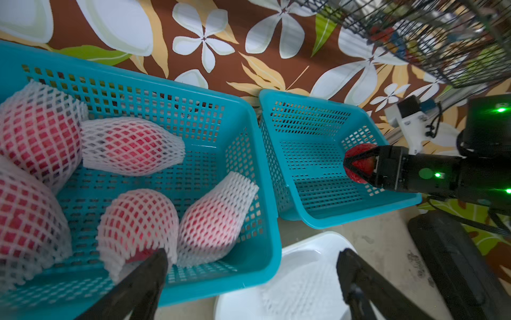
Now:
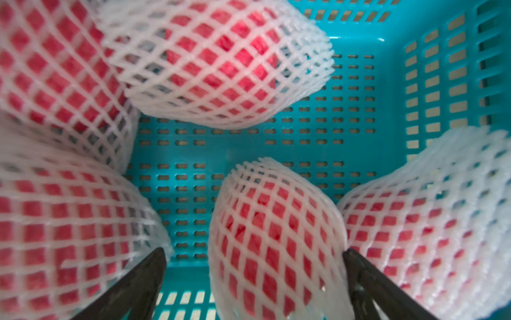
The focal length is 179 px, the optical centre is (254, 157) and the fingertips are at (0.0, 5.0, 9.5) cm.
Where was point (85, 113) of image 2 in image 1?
[51, 158]
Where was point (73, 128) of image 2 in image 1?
[38, 165]
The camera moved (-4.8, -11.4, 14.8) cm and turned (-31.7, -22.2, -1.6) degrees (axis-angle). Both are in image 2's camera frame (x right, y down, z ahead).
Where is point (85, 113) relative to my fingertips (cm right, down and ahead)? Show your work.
In image 1: (51, 158)
Lens distortion: small
Corrected for the turn = (51, 158) rotated by (31.7, 22.2, 1.6) degrees = (150, 59)
Shift in x = 150 − 85 = 65 px
Pixels from centre = 150 − 254 = -104 px
Depth = (focal length × move right − pixels from centre × move ahead) ÷ shift = (179 × (-4.8) − (-104) × 14.8) ÷ 65 = (-859.2 − (-1539.2)) ÷ 65 = 680 ÷ 65 = 10.5 cm
Right of the camera ≈ -9.9 cm
Down from the camera ≈ -2.4 cm
From the fingertips = (right, down, depth) − fingertips = (-9.9, -2.4, 10.5) − (0.0, 5.0, 9.5) = (-9.9, -7.4, 1.0) cm
Between the fingers? no
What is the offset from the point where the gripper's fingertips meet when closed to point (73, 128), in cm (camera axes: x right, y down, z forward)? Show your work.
In image 1: (38, 165)
Lens distortion: small
Corrected for the turn = (38, 165) rotated by (31.7, 22.2, 1.6) degrees = (145, 66)
Shift in x = 145 − 73 = 72 px
Pixels from centre = 145 − 254 = -109 px
Depth = (focal length × move right − pixels from centre × move ahead) ÷ shift = (179 × (-4.8) − (-109) × 14.8) ÷ 72 = (-859.2 − (-1613.2)) ÷ 72 = 754 ÷ 72 = 10.5 cm
Right of the camera = (x − centre x) × depth ÷ focal length = (73 − 254) × 10.5 ÷ 179 = -10.6 cm
Down from the camera = (y − centre y) × depth ÷ focal length = (128 − 157) × 10.5 ÷ 179 = -1.7 cm
From the fingertips = (right, down, depth) − fingertips = (-10.6, -1.7, 10.5) − (0.0, 5.0, 9.5) = (-10.6, -6.7, 1.0) cm
Between the fingers? no
